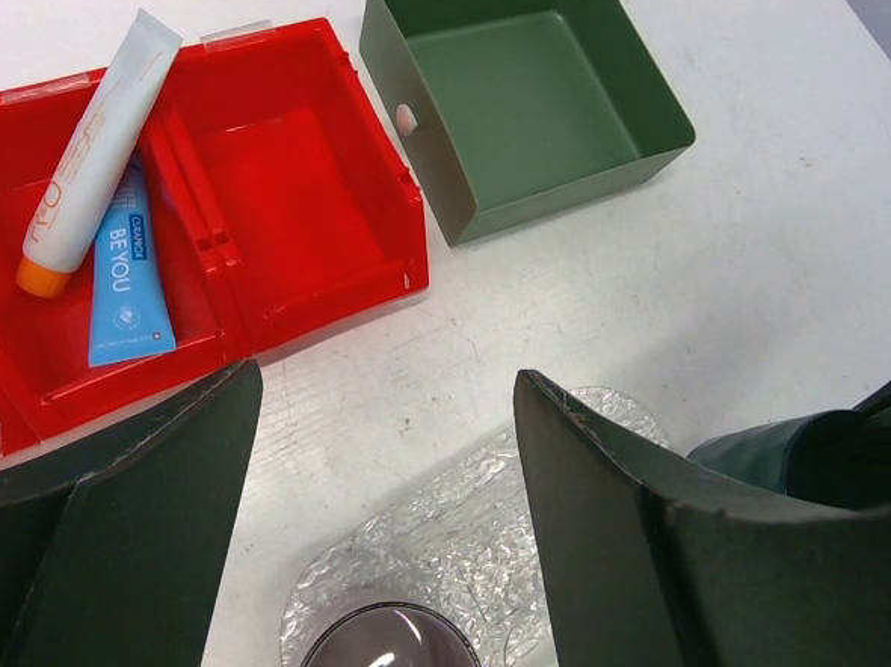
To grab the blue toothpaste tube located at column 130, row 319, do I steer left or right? left
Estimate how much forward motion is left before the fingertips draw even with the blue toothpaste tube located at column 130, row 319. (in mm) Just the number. 121
